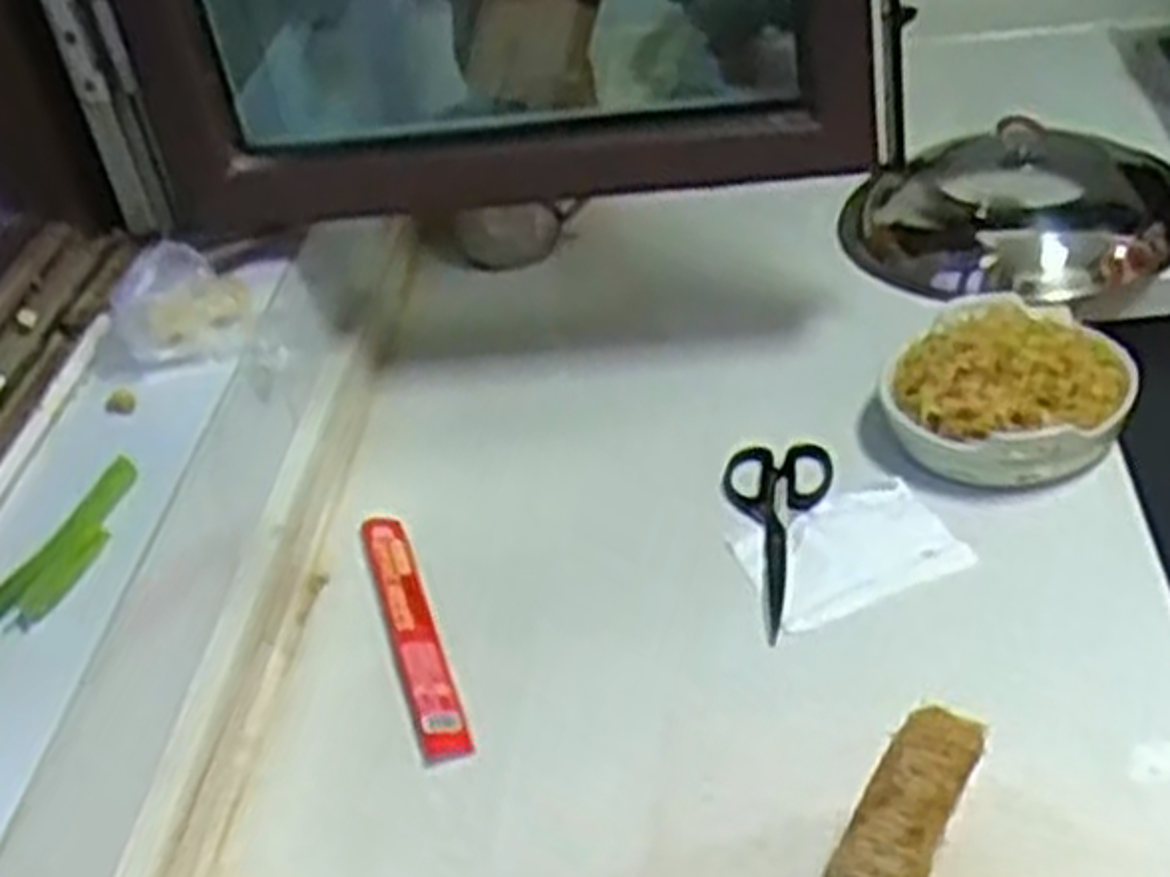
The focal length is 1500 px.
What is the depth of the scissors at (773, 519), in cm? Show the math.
Edge pixels: (830, 453), (765, 640)
Physical size across the view: about 13.8 cm
Size in the image = sqrt((830 - 765)^2 + (640 - 453)^2) = 198 px
Distance from the camera = focal length * physical size / size in the image = 1500 * 13.8 / 198 = 104.5 cm
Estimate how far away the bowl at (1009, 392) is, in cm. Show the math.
Edge pixels: (877, 390), (1140, 390)
Physical size across the view: about 19.4 cm
Size in the image = 1140 - 877 = 263 px
Distance from the camera = focal length * physical size / size in the image = 1500 * 19.4 / 263 = 110.6 cm
